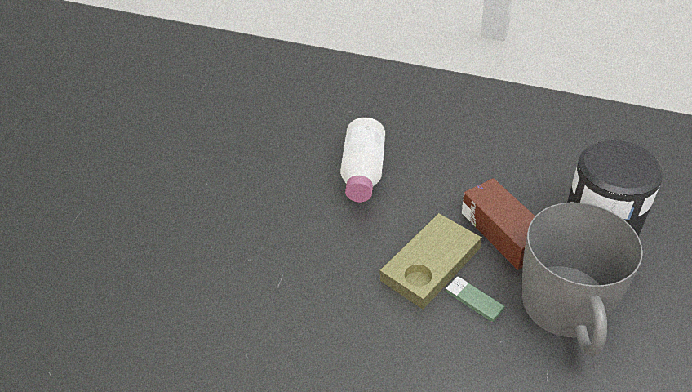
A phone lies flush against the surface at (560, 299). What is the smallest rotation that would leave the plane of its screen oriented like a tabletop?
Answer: ~87 degrees
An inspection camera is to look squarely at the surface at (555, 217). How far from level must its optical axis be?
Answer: ~2 degrees
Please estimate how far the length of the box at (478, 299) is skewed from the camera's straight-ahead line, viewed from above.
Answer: ~43 degrees
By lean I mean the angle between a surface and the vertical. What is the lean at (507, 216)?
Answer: ~90 degrees
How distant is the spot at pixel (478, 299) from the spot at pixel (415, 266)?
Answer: ~7.0 cm
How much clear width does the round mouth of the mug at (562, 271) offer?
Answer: ~9.3 cm
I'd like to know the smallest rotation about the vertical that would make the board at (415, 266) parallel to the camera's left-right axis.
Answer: ~48 degrees
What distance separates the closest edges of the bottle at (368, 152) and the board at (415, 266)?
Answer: ~7.3 cm
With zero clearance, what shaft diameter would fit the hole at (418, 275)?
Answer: ~2.7 cm
